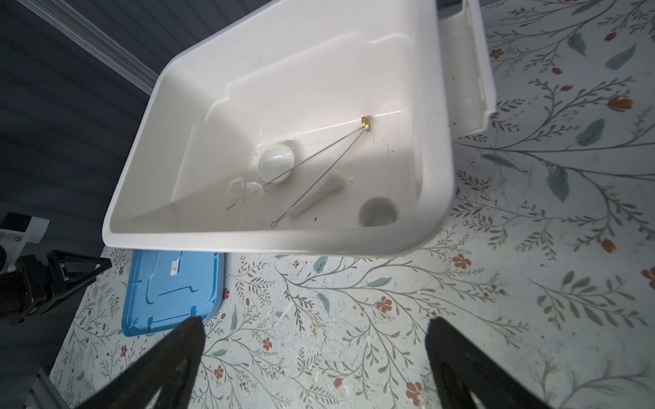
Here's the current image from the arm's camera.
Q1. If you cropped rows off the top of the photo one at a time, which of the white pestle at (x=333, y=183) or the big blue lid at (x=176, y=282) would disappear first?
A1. the white pestle

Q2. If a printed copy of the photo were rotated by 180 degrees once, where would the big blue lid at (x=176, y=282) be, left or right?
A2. right

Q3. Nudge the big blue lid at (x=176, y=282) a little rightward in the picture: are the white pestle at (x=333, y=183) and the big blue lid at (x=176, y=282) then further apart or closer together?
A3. closer together

